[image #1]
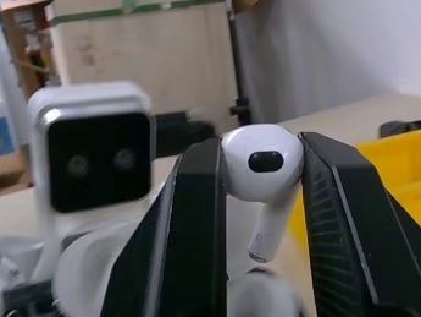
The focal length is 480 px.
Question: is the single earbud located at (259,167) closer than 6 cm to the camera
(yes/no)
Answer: no

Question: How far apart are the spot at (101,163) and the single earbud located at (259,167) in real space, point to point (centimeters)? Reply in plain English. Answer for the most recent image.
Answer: The distance separating the spot at (101,163) and the single earbud located at (259,167) is roughly 10 cm.

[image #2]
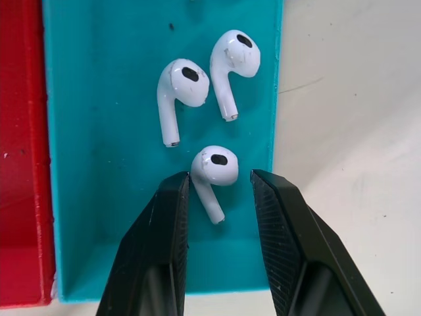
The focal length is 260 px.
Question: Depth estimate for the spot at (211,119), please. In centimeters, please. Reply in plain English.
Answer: The spot at (211,119) has a depth from the camera of 11 cm.

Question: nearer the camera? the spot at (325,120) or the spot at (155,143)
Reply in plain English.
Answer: Of the spot at (155,143) and the spot at (325,120), the one nearer the lens is the spot at (155,143).

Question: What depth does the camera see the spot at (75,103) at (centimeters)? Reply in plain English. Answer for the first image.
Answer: The distance between the lens and the spot at (75,103) is 18 cm.

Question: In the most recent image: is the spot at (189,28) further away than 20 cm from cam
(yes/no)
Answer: no

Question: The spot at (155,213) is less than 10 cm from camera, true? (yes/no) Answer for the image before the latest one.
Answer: yes

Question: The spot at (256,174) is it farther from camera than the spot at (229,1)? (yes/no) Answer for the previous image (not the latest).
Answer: no

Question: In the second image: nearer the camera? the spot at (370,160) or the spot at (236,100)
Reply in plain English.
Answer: Comparing the spot at (370,160) with the spot at (236,100), the nearer to the camera is the spot at (236,100).

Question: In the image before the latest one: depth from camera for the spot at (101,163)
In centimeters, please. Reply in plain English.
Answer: As far as I can tell, the spot at (101,163) is 18 cm from the camera.

